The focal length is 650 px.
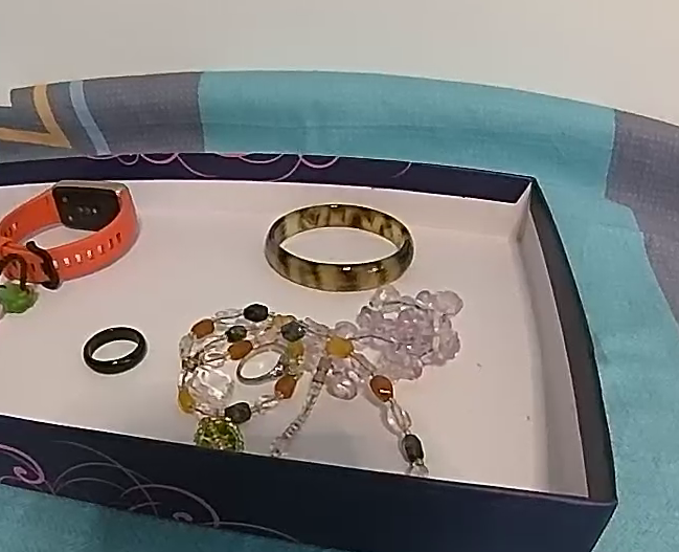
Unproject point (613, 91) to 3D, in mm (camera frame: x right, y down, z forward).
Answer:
(175, -122, 370)

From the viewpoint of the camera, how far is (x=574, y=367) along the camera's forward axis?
0.613 feet

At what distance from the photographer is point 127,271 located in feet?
0.86

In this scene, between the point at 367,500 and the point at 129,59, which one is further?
the point at 129,59

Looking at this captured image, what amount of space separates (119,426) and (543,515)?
127mm

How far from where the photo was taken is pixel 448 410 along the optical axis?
0.20 meters

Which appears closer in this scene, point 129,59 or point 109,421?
point 109,421

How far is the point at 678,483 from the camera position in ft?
0.58

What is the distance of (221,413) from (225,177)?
0.15 metres

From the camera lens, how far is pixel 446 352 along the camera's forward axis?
0.680 ft

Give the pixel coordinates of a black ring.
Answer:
(117, 350)

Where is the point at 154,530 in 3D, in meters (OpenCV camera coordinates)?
(-0.048, 0.067, 0.154)

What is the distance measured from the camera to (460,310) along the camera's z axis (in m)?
0.24

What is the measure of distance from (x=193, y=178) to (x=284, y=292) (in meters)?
0.09

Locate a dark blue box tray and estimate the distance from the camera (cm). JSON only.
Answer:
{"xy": [285, 515], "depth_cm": 14.7}

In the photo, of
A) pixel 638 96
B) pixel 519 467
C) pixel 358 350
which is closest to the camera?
pixel 519 467

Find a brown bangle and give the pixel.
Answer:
[339, 250]

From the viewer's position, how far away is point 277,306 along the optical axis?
0.24 m

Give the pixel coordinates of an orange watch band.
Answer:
[75, 233]

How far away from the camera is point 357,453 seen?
17.9 cm

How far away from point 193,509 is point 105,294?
12.5cm
